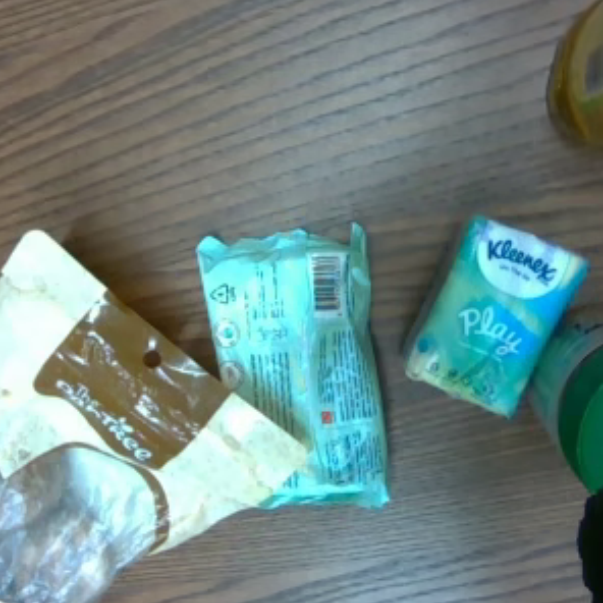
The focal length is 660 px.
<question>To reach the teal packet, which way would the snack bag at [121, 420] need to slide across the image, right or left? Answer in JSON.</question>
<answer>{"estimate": "right"}</answer>
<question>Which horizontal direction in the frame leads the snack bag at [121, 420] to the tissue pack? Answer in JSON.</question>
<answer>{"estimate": "right"}</answer>
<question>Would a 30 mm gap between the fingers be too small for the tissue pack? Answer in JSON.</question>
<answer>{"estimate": true}</answer>
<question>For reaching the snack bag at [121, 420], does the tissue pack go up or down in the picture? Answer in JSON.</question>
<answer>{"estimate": "down"}</answer>
